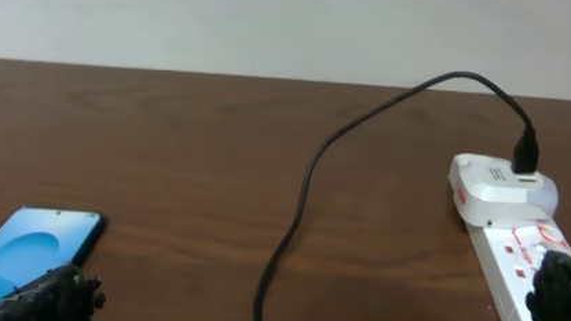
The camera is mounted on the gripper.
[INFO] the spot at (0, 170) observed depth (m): 0.425
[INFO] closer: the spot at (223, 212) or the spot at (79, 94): spot at (223, 212)
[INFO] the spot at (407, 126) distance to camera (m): 0.512
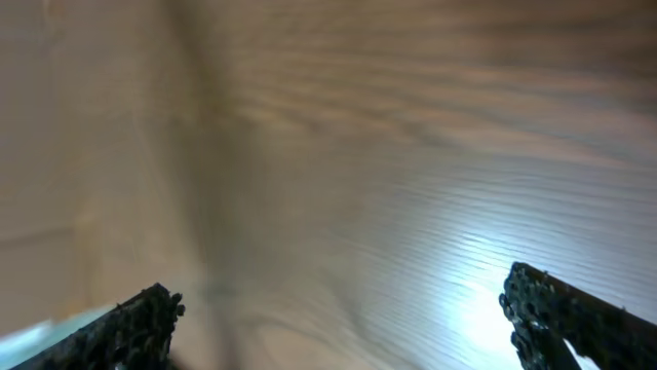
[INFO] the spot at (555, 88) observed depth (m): 0.153
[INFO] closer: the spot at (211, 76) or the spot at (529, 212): spot at (529, 212)
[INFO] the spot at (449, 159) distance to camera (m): 0.191
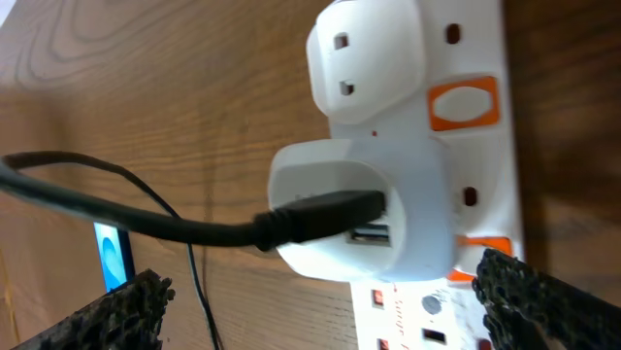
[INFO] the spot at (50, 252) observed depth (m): 0.556
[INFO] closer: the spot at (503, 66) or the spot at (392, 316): spot at (503, 66)
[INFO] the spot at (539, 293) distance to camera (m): 0.071
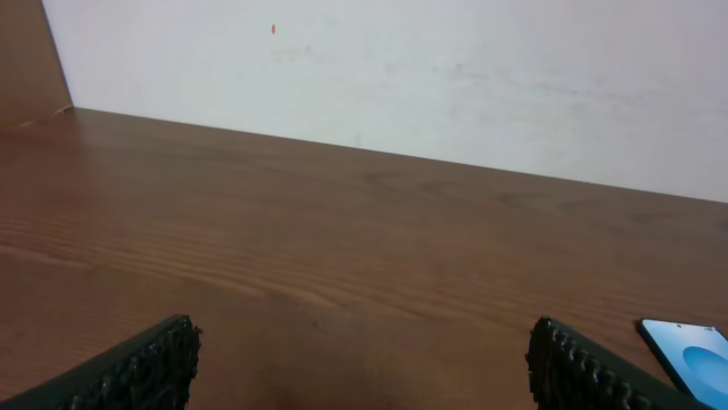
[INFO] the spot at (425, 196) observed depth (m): 0.508
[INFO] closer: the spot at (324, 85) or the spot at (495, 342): spot at (495, 342)
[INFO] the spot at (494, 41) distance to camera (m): 0.519
